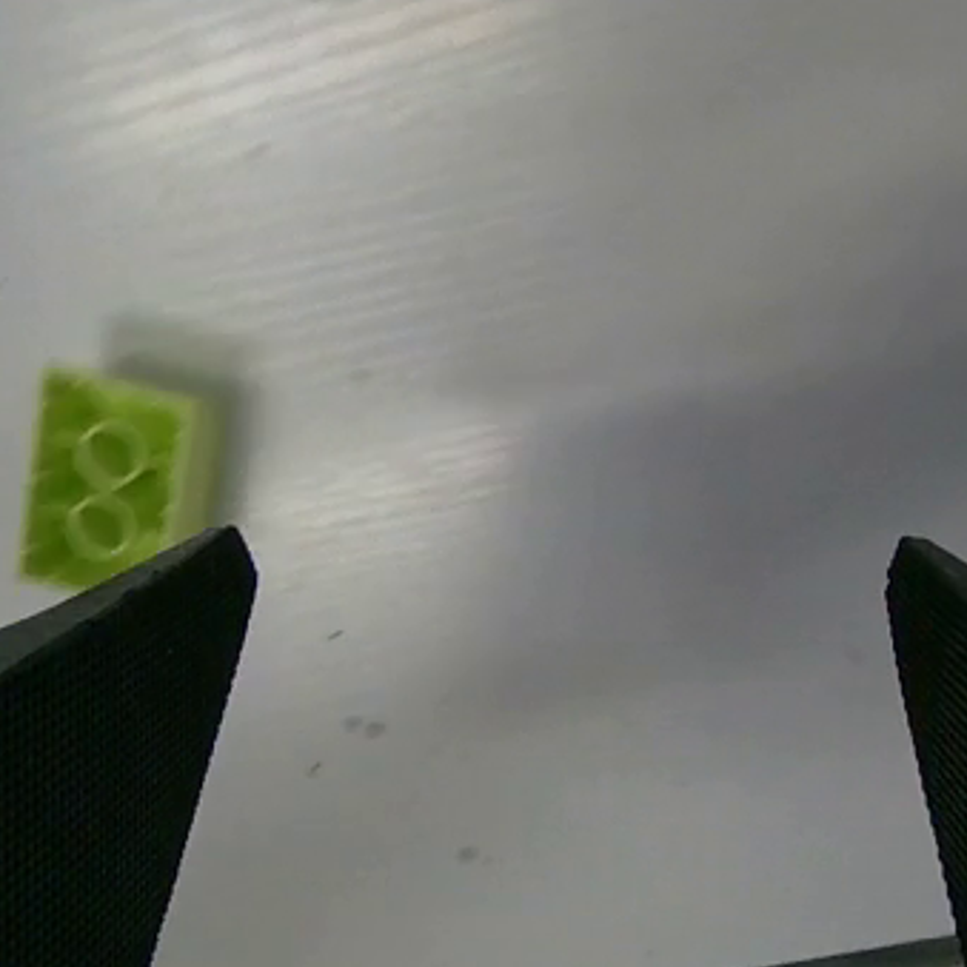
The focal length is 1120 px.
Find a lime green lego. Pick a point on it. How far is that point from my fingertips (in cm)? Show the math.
Where the fingertips would meet: at (565, 553), depth ≈ 14.9 cm
Lime green lego: at (121, 463), depth ≈ 23.1 cm
Forward = object depth − fingertip depth = 23.1 − 14.9 = 8.2 cm
Right of the fingertips ≈ -9.6 cm
Down from the fingertips ≈ -0.9 cm
Total distance = √(forward² + right² + down²) = √(8.2² + (-9.6)² + (-0.9)²) = 12.7 cm
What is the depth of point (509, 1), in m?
0.22
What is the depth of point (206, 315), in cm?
24.2
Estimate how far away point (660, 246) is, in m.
0.23
